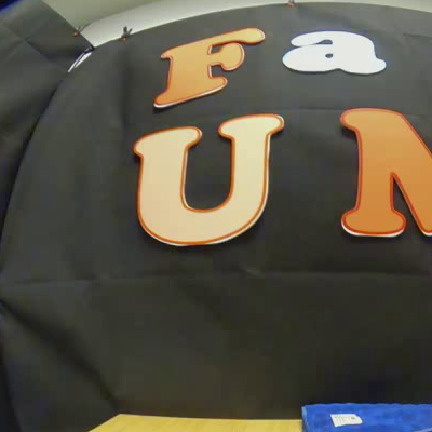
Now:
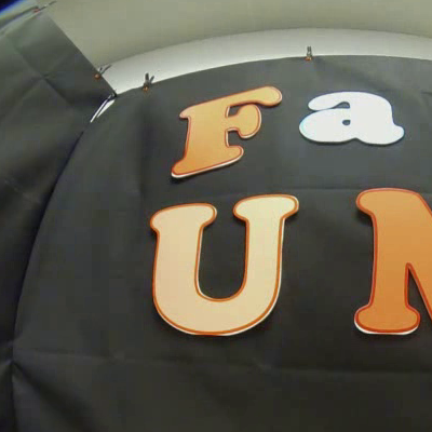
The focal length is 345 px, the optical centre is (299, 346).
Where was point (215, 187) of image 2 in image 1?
[199, 112]
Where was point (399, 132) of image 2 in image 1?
[381, 64]
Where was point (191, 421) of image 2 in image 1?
[182, 336]
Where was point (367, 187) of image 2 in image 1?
[351, 107]
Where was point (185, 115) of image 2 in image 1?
[166, 55]
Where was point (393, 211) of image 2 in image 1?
[377, 127]
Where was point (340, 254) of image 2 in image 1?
[326, 166]
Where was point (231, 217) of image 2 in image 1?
[216, 136]
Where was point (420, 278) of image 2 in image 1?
[405, 185]
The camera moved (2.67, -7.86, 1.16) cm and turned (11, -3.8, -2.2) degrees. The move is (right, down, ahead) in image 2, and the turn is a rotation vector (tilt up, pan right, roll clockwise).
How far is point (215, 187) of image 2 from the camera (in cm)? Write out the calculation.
In image 1: (199, 112)
Lens distortion: too large to triangulate
Estimated depth: about 70.4 cm
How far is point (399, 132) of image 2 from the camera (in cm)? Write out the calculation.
In image 1: (381, 64)
Lens distortion: too large to triangulate
Estimated depth: about 65.0 cm
